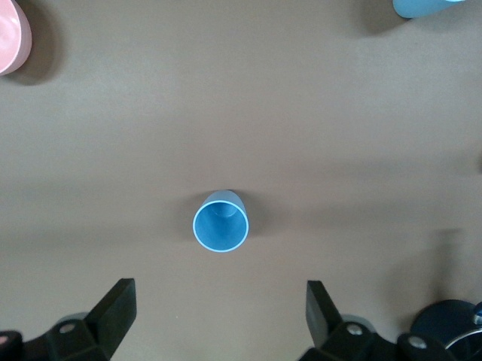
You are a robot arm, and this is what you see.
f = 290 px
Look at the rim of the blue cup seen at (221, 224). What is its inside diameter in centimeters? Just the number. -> 7.2
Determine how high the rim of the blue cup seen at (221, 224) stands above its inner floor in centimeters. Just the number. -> 10.4
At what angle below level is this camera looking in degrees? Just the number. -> 76
